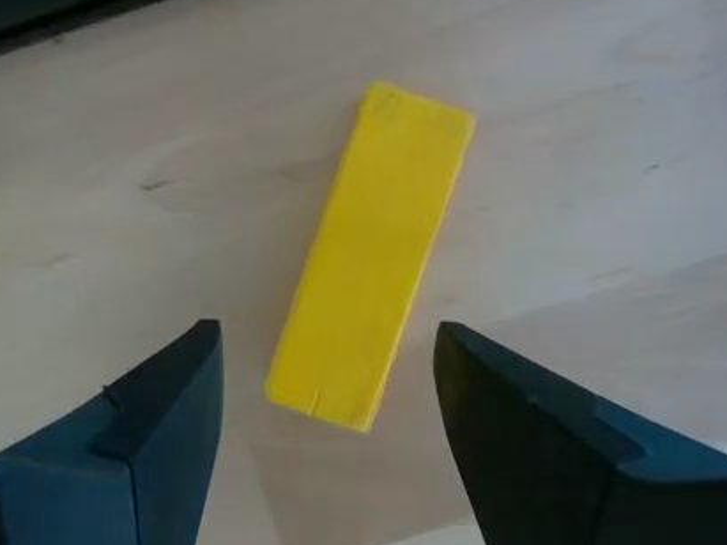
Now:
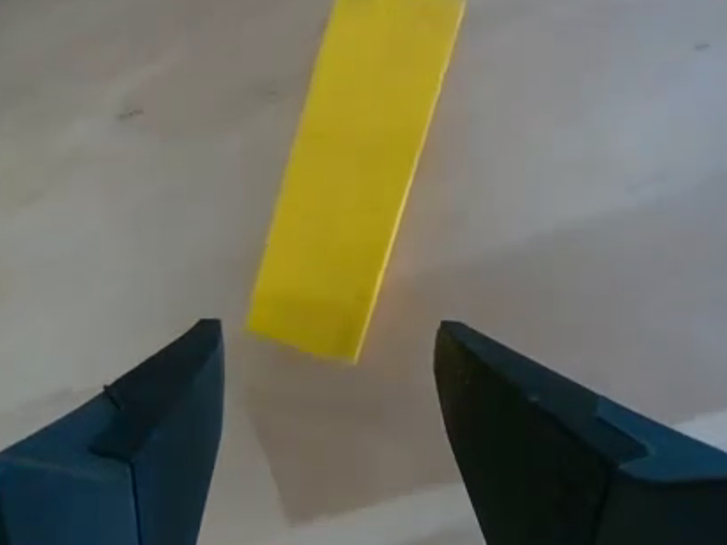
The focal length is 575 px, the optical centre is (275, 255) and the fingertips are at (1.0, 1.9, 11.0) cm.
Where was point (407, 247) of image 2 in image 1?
[414, 327]
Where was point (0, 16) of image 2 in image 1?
[22, 81]
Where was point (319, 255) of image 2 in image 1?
[340, 334]
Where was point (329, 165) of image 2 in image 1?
[354, 254]
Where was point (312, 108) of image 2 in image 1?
[338, 200]
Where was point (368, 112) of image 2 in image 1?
[390, 209]
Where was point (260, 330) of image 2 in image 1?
[278, 398]
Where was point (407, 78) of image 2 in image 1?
[425, 183]
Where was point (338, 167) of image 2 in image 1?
[362, 256]
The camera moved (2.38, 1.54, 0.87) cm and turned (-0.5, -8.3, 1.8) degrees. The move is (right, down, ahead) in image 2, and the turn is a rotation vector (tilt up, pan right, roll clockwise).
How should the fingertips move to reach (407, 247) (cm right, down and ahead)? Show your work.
Same point in image 1: (414, 327)
Lens distortion: small
Corrected for the turn = (414, 327) rotated by (0.5, 8.3, -1.8) degrees = (508, 319)
Shift in x = 508 − 407 = 101 px
Pixels from centre = 508 − 275 = 233 px
Depth = (focal length × move right − pixels from centre × move ahead) ÷ shift = (575 × 2.38 − 233 × 0.87) ÷ 101 = (1368.5 − 202.71) ÷ 101 = 1165.79 ÷ 101 = 11.5 cm
Right of the camera = (x − centre x) × depth ÷ focal length = (407 − 275) × 11.5 ÷ 575 = 2.6 cm
Down from the camera = (y − centre y) × depth ÷ focal length = (247 − 255) × 11.5 ÷ 575 = -0.2 cm
From the fingertips = (right, down, depth) − fingertips = (2.6, -0.2, 11.5) − (1.0, 1.9, 11.0) = (1.6, -2.1, 0.5) cm
Would closing now pinch that exact spot? maybe
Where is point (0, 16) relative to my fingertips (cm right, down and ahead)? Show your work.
Same point in image 1: (22, 81)
Lens distortion: small
Corrected for the turn = (22, 81) rotated by (0.5, 8.3, -1.8) degrees = (111, 91)
Shift in x = 111 − 0 = 111 px
Pixels from centre = 111 − 275 = -164 px
Depth = (focal length × move right − pixels from centre × move ahead) ÷ shift = (575 × 2.38 − (-164) × 0.87) ÷ 111 = (1368.5 − (-142.68)) ÷ 111 = 1511.18 ÷ 111 = 13.6 cm
Right of the camera = (x − centre x) × depth ÷ focal length = (0 − 275) × 13.6 ÷ 575 = -6.5 cm
Down from the camera = (y − centre y) × depth ÷ focal length = (16 − 255) × 13.6 ÷ 575 = -5.7 cm
From the fingertips = (right, down, depth) − fingertips = (-6.5, -5.7, 13.6) − (1.0, 1.9, 11.0) = (-7.5, -7.6, 2.6) cm
Would closing now pinch that exact spot? no
